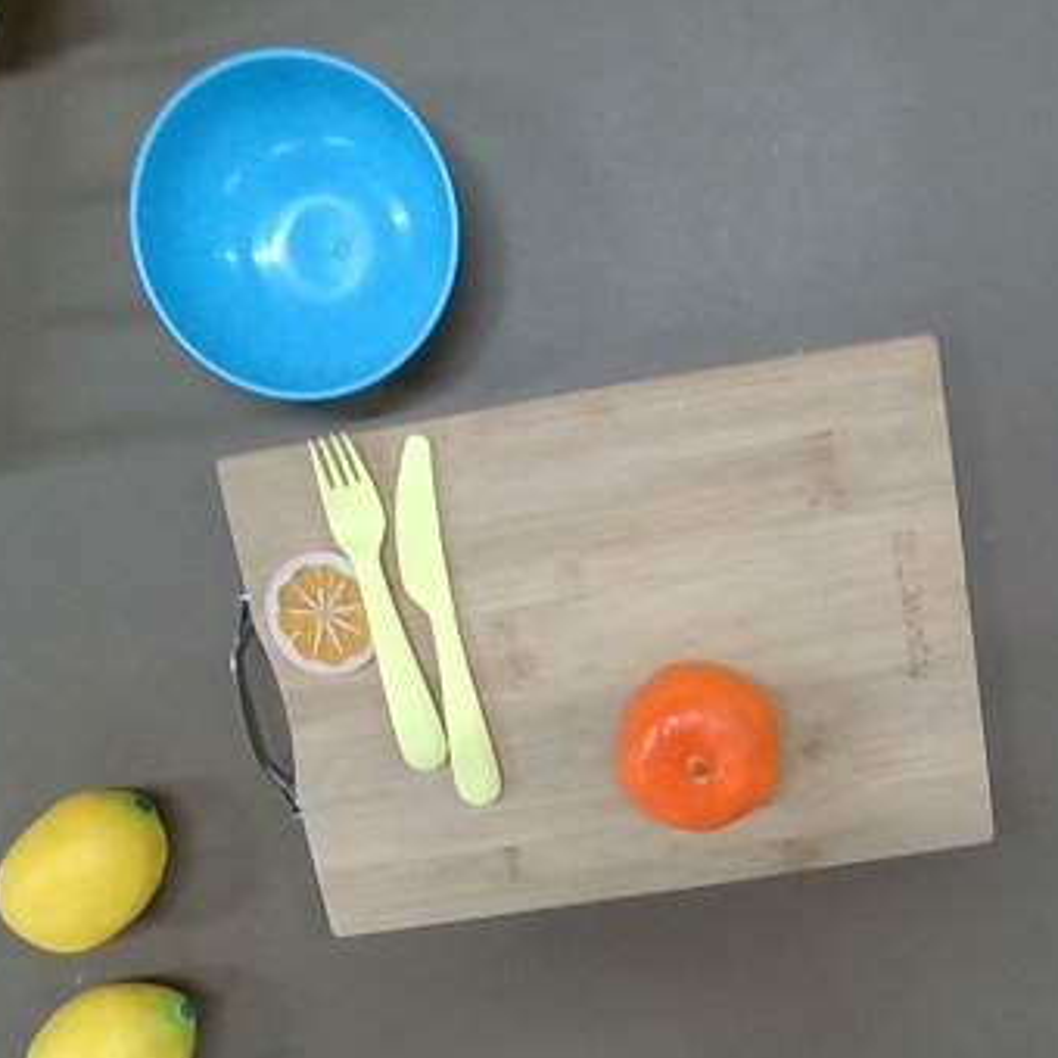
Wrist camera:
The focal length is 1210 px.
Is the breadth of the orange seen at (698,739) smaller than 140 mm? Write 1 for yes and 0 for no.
1
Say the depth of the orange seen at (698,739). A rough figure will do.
507 mm
